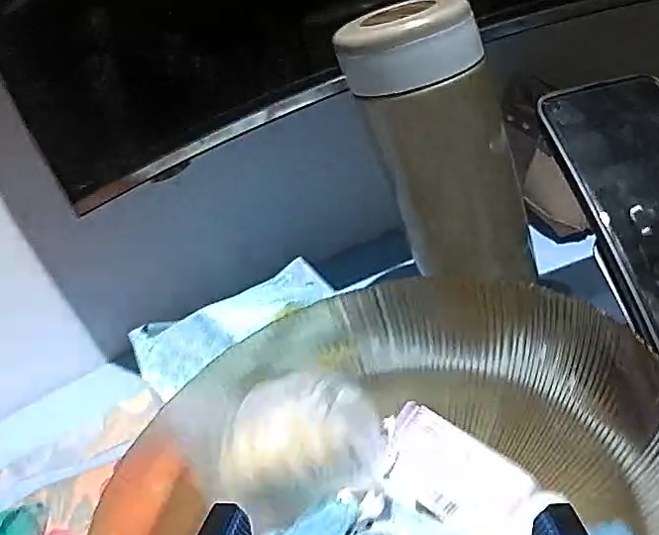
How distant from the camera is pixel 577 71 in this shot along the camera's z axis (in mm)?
471

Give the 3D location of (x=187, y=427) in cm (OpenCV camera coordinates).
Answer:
(-7.7, 8.3, 31.2)

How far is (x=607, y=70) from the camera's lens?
0.475m

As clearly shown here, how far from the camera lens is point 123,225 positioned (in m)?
0.467

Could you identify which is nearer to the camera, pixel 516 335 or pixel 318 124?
pixel 516 335

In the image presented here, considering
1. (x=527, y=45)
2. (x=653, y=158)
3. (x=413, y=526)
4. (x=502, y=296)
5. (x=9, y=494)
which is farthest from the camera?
(x=527, y=45)

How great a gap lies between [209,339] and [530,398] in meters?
0.187

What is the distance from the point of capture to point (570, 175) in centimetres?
27.5

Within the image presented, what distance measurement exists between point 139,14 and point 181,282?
25.2 cm

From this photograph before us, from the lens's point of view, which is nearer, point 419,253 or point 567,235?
point 419,253

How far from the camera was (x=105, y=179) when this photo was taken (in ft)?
1.124

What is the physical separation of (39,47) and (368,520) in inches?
11.67

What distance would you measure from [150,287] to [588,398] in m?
0.356

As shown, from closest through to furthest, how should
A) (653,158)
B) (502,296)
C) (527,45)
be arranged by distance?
(653,158), (502,296), (527,45)

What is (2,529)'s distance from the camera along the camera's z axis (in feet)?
1.090

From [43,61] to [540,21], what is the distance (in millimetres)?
289

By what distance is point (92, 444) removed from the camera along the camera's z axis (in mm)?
424

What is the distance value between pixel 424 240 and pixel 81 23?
0.227 m

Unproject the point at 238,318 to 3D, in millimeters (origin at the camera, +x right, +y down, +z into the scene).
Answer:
(-54, 30, 360)

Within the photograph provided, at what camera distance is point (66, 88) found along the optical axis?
1.026ft

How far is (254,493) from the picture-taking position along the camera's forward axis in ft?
0.911

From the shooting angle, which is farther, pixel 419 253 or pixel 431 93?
pixel 419 253

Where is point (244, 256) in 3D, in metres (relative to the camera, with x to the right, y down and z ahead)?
(-0.070, -0.010, 0.504)
